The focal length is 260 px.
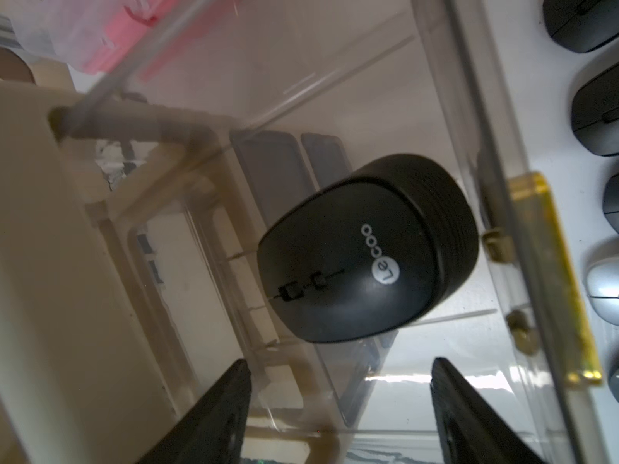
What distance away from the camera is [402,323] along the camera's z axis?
9.8 cm

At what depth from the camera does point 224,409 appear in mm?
83

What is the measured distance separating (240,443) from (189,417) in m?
0.033

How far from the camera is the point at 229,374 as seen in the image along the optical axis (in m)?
0.090

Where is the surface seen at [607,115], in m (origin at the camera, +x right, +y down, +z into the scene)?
(0.201, -0.073, 0.154)

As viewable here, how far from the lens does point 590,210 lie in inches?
7.06

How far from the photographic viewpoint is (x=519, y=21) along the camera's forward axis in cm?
18.0

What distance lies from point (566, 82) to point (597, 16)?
3.7cm

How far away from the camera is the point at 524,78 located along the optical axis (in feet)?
0.606

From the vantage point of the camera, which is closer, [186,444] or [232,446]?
[186,444]

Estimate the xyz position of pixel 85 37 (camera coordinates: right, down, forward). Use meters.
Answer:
(-0.247, -0.202, 0.315)

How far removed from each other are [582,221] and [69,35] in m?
0.530

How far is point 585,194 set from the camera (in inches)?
7.04

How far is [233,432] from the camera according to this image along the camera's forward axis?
3.58 inches

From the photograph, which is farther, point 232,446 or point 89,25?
point 89,25

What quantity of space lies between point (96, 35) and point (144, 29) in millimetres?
50

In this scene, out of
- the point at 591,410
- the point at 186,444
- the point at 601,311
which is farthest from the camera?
the point at 591,410
